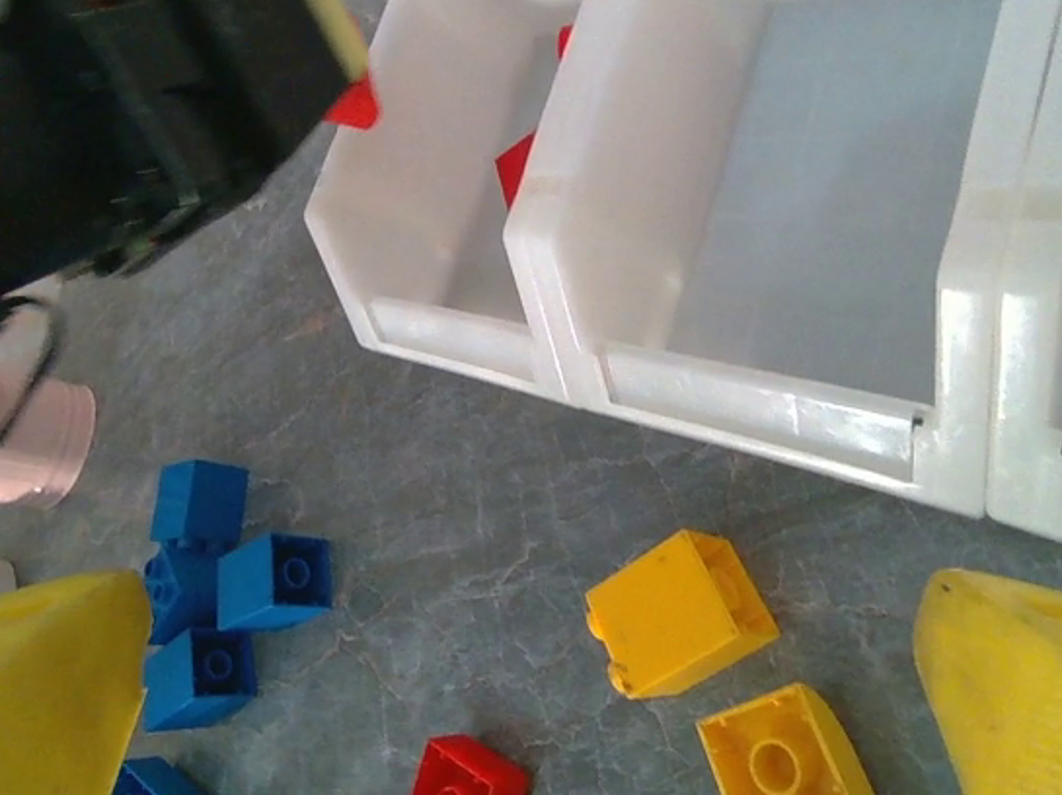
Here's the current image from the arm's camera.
How far from the camera would you say the red lego at [456, 766] is?
A. 25.1 cm B. 81.3 cm C. 45.2 cm D. 146.5 cm

A. 25.1 cm

How far from the camera would you say the square yellow brick at [682, 614] is?
A. 13.9 cm B. 20.9 cm

B. 20.9 cm

How far from the camera would you say the yellow cube at [782, 745] is?
A. 34.8 cm B. 19.3 cm

B. 19.3 cm

Tell me if the square yellow brick at [682, 614] would slide into a 1.9 cm opening without touching the sides.
A. Yes B. No

B. No

